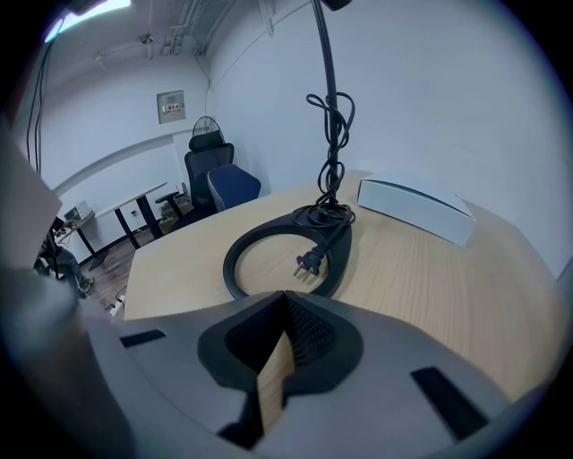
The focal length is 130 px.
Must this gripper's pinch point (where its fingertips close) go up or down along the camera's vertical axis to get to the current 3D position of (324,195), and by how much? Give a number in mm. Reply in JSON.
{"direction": "up", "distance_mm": 100}

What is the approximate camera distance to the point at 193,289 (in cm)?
13.7

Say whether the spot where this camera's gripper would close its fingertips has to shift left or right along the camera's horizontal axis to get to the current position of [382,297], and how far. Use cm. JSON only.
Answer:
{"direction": "right", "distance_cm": 10.6}

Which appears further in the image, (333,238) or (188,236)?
(188,236)

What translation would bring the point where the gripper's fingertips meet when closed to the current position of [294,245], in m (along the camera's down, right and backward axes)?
(-0.026, 0.015, -0.088)

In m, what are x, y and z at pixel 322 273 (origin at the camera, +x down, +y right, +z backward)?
(0.055, 0.040, -0.148)

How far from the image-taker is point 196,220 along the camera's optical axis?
0.92 meters

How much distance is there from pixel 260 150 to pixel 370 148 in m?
1.10

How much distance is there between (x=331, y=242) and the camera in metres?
0.17

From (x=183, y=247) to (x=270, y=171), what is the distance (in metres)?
1.30

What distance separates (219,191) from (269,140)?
34.51 inches

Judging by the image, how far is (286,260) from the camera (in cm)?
17.1

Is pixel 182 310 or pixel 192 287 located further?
pixel 192 287

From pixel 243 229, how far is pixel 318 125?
93.0 cm

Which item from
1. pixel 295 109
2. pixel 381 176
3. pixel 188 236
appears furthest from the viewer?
pixel 295 109

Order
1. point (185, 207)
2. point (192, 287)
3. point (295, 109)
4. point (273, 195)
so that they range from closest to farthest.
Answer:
point (192, 287) → point (273, 195) → point (295, 109) → point (185, 207)

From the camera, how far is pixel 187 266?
6.58 inches

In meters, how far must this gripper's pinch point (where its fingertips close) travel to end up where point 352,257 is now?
0.11

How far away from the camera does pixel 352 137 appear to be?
676 millimetres

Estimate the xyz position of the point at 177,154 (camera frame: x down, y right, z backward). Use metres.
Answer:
(-1.201, -1.852, -1.732)

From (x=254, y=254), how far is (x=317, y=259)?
0.282 feet

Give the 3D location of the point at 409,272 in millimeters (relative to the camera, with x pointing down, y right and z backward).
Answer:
(59, 154, -132)

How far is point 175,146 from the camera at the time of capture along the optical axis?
1652mm

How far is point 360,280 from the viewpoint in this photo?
0.450 feet

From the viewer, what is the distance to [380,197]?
24.1cm

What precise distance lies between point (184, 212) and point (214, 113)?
1.75m

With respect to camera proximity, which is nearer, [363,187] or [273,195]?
[363,187]
